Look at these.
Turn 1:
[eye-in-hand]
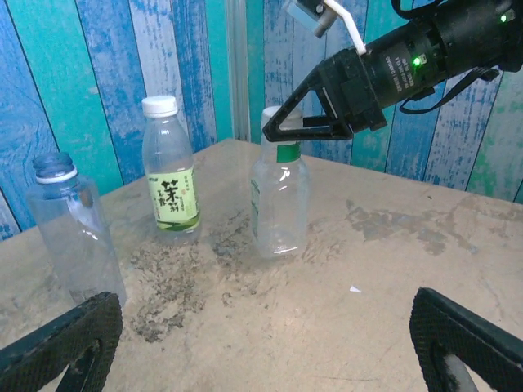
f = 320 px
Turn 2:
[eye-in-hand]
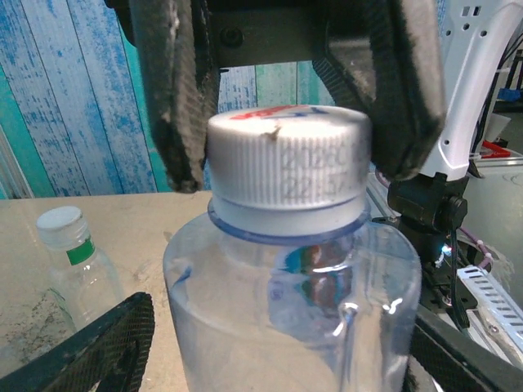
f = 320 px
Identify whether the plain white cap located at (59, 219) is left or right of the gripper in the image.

To line up with the plain white cap located at (59, 219), the gripper must shift left.

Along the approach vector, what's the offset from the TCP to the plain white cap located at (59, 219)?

The axial distance from the jaws to the plain white cap located at (59, 219) is 0.184 m.

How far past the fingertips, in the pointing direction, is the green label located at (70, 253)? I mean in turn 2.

Moving straight along its axis, the tool tip reaches the level of the green label located at (70, 253) after 0.174 m.

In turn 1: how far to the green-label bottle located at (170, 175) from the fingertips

Distance from the fingertips to the green-label bottle located at (170, 175): 0.325 m.

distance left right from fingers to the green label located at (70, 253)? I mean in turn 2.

The arm's lateral step to align the jaws with the green label located at (70, 253) is 0.186 m to the left.

